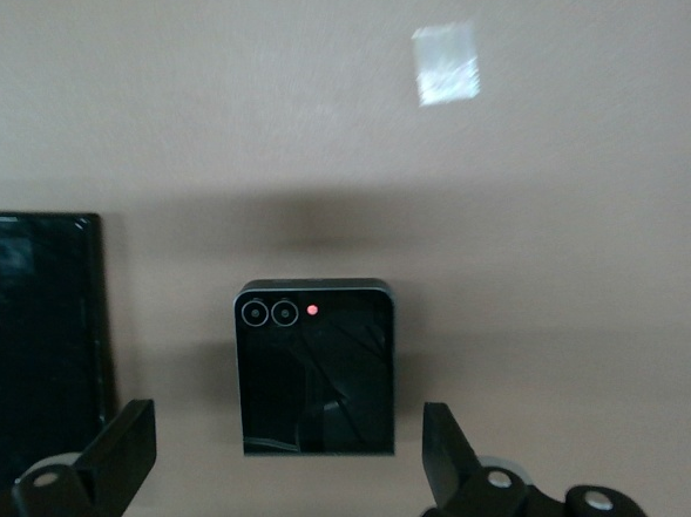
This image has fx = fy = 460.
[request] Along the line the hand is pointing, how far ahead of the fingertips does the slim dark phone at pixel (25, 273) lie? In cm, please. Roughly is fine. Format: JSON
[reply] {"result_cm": 4}
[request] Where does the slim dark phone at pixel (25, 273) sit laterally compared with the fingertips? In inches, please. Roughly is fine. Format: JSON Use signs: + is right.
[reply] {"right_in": -5}
